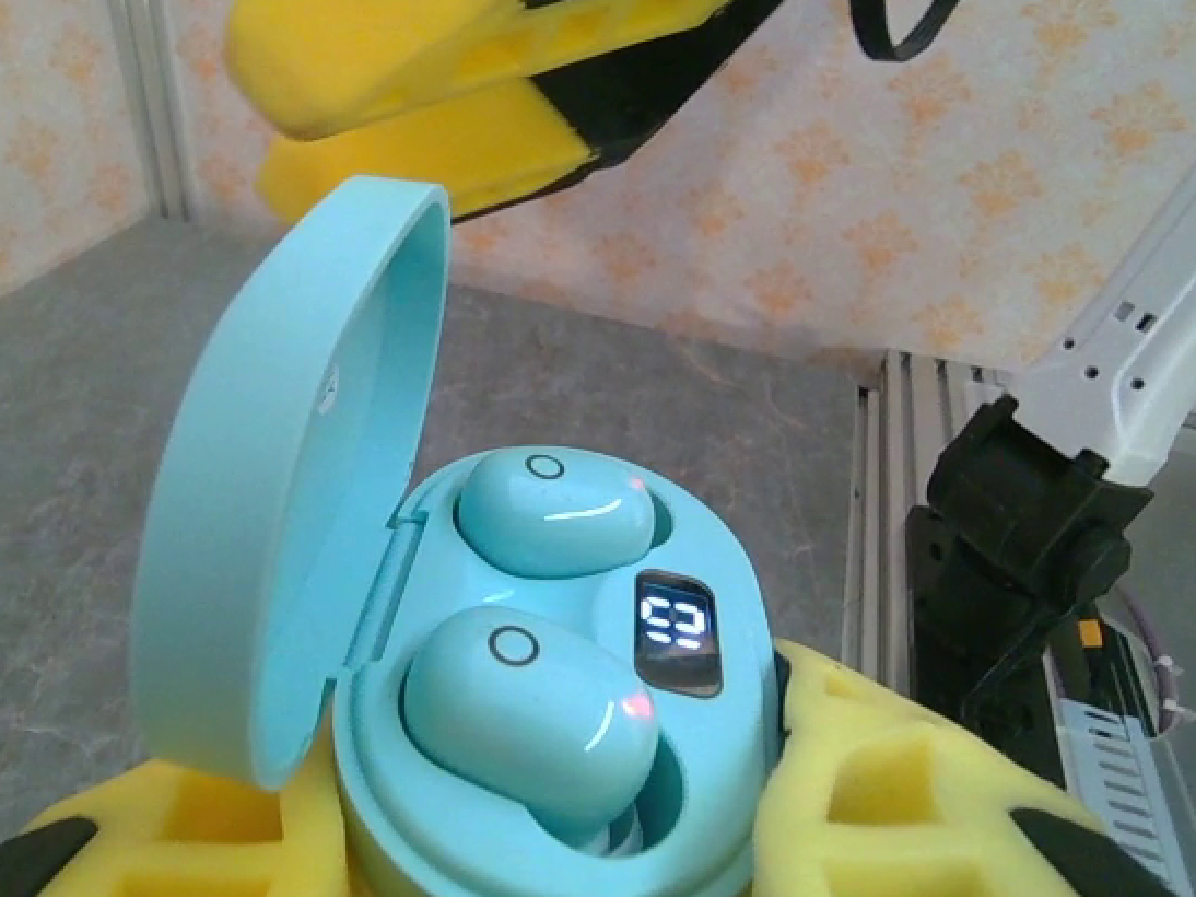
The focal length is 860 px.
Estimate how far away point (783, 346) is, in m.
0.79
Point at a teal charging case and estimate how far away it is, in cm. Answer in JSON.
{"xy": [337, 600], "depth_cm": 8.0}
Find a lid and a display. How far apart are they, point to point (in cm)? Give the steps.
Lid: at (298, 425), depth ≈ 5.0 cm
Display: at (676, 637), depth ≈ 8.1 cm
Offset in the image plane ≈ 3.4 cm
Depth offset = 8.1 − 5.0 = 3.1 cm
Total distance = √(offset in the image plane² + depth offset²) = √(3.4² + 3.1²) = 4.6 cm
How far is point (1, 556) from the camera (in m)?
0.49
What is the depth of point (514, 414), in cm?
64.0
